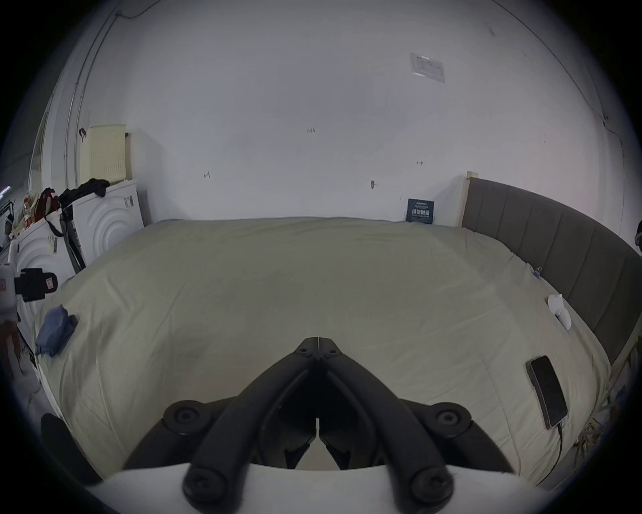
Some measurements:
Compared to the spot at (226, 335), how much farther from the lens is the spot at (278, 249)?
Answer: 316 mm
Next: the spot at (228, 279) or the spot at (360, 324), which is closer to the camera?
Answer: the spot at (360, 324)
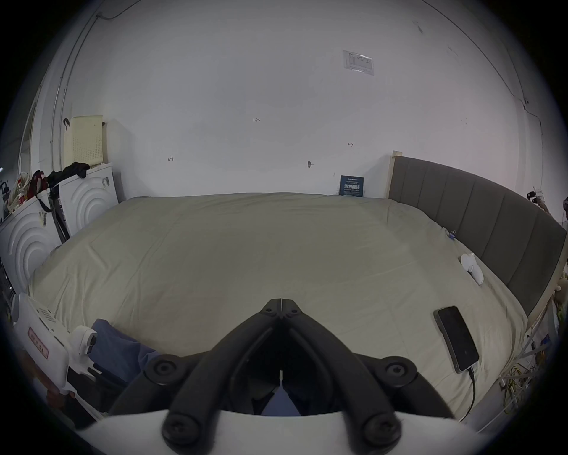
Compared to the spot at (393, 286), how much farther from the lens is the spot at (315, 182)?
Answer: 759 mm
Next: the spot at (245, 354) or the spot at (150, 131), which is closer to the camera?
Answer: the spot at (245, 354)
